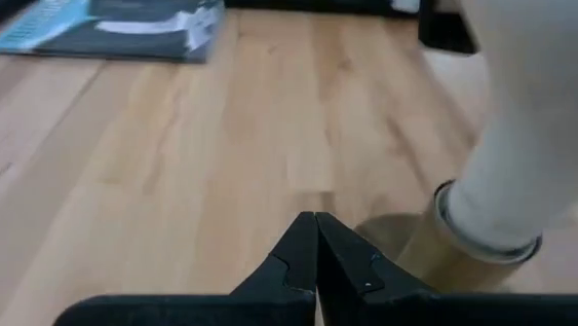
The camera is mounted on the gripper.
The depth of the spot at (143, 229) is 8.1 in.
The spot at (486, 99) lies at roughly 13.2 in from the camera.
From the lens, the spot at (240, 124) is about 11.2 in away.
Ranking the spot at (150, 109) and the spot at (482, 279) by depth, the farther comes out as the spot at (150, 109).
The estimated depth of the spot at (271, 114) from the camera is 11.7 in.
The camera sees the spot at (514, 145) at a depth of 3.7 in.
